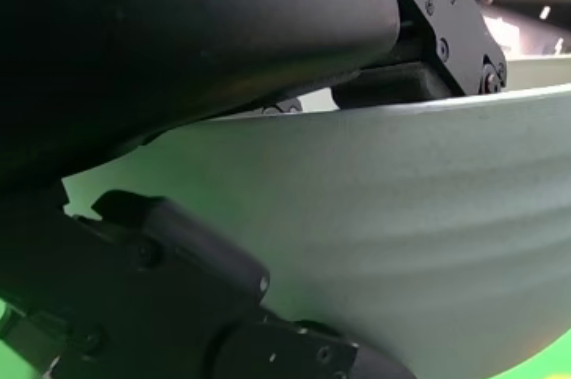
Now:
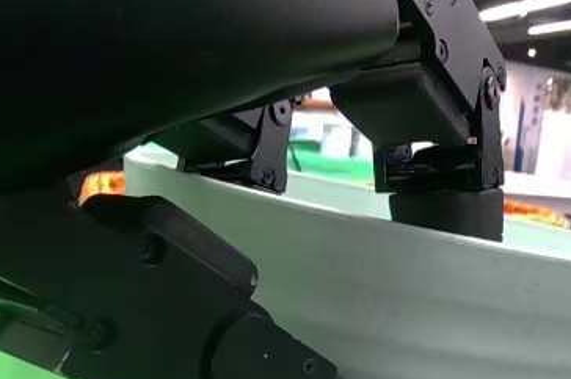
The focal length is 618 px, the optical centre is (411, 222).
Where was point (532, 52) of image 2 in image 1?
[545, 12]
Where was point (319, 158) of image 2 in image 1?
hidden
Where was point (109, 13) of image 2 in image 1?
on the gripper
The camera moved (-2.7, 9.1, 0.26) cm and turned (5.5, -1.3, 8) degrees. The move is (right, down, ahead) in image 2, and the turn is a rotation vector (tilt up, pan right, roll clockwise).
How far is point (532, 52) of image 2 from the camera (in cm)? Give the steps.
Match in image 1: (545, 12)
Lens distortion: small
With the camera's turn undone = (545, 12) rotated by (-5.5, 1.3, -8) degrees = (530, 58)
Disparity in y = 58 - 52 = 6 px, too small to triangulate
Depth by eye ≈ 604.0 cm
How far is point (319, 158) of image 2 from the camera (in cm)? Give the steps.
Match in image 1: hidden, so can't triangulate
Depth by eye ≈ 103.6 cm
